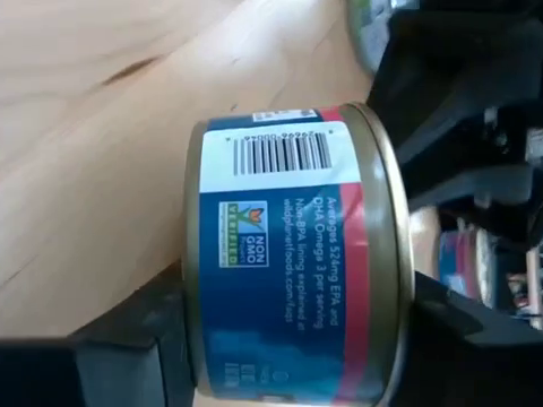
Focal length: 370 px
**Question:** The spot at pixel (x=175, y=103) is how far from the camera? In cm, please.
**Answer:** About 14.4 cm.

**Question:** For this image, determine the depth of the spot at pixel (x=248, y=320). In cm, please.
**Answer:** The camera is 7.5 cm from the spot at pixel (x=248, y=320).

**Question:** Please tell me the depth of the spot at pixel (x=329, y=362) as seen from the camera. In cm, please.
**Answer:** Looks like 7.7 cm.

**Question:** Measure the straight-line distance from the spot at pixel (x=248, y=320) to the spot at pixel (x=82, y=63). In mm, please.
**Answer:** 96 mm

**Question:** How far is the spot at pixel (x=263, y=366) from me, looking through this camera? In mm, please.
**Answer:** 78 mm or so.

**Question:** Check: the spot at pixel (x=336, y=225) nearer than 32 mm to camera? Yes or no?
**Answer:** no

